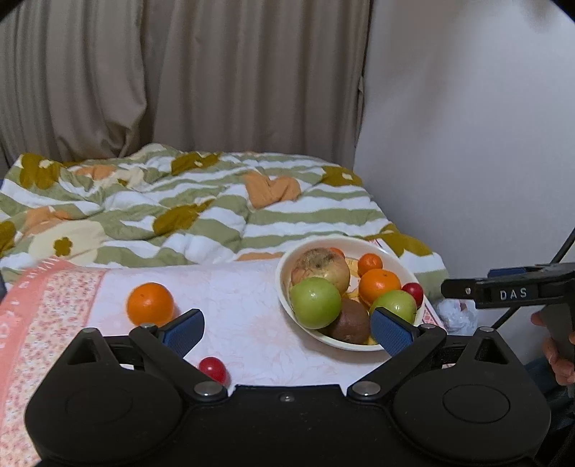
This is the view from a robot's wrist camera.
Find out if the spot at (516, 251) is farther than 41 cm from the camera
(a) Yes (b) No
(a) Yes
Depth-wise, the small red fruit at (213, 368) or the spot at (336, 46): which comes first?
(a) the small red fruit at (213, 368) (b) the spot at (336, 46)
(a) the small red fruit at (213, 368)
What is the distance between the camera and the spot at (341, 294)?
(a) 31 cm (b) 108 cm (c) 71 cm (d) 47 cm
(a) 31 cm
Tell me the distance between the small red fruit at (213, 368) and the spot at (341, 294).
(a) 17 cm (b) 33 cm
(a) 17 cm
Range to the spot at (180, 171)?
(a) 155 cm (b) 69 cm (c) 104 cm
(c) 104 cm
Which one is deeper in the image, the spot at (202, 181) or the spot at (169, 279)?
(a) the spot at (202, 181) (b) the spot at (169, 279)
(a) the spot at (202, 181)
